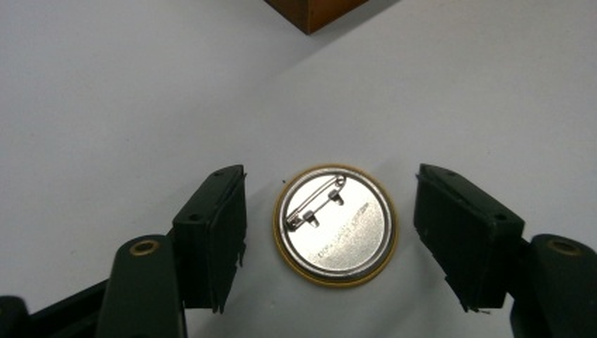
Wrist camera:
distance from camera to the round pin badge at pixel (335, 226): 4 inches
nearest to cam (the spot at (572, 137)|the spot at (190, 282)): the spot at (190, 282)
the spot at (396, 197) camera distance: 5 inches
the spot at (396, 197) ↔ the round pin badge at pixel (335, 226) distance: 1 inch
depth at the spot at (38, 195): 5 inches
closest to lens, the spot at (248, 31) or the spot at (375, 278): the spot at (375, 278)
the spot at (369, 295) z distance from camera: 4 inches
